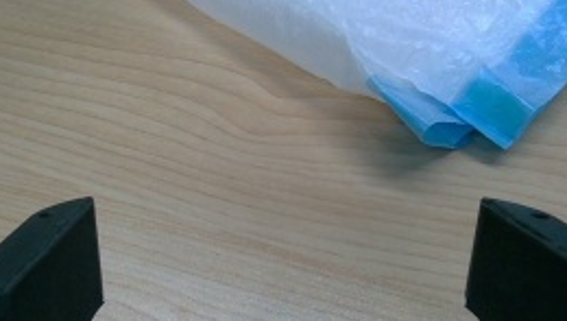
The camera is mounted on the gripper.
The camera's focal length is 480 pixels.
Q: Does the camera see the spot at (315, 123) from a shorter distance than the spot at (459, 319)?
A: nope
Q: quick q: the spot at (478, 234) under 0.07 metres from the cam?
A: nope
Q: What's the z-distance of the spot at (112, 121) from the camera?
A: 0.196 metres
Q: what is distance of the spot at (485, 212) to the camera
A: 0.094 metres
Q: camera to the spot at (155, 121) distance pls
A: 0.196 metres
